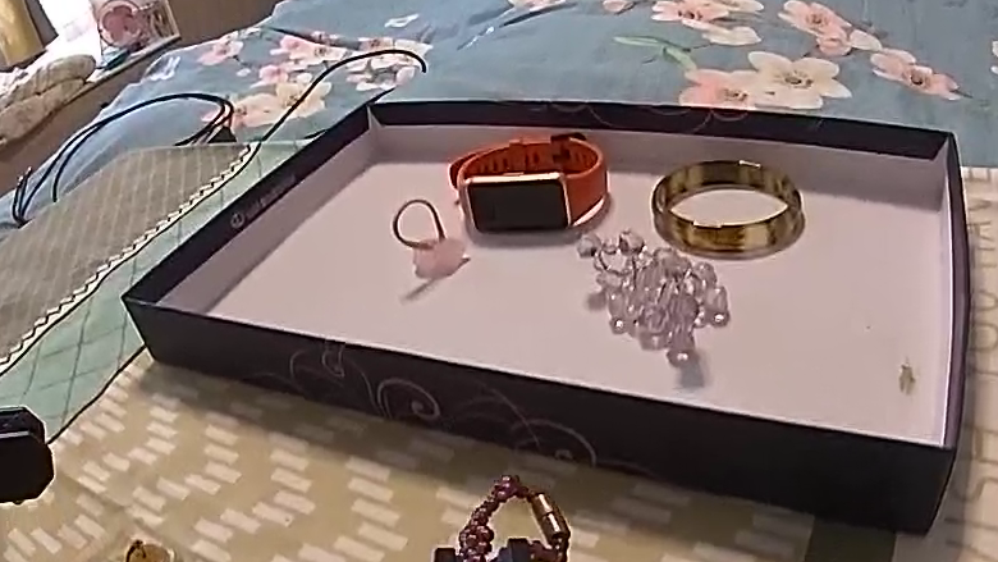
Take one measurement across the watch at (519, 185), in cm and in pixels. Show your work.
Real size ≈ 6.3 cm
Edges: (457, 191), (607, 178)
Size in the image = √((607 - 457)² + (191 - 178)²) = 151 px
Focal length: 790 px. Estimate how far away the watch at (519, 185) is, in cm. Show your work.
Depth = focal length × real size / size in the image = 790 × 6.3 / 151 = 33.0 cm
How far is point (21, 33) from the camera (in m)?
2.08
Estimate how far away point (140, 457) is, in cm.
27.0
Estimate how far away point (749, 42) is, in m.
0.61
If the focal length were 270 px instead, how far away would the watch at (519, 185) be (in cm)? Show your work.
Depth = focal length × real size / size in the image = 270 × 6.3 / 151 = 11.3 cm
